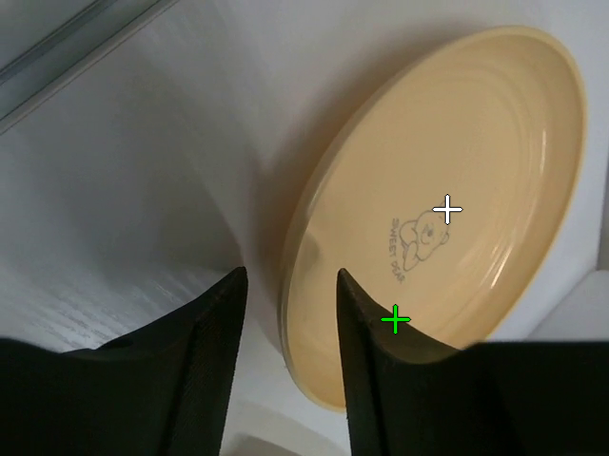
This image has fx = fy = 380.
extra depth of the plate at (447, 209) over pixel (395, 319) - 110 millimeters
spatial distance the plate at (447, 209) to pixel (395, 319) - 127 millimeters
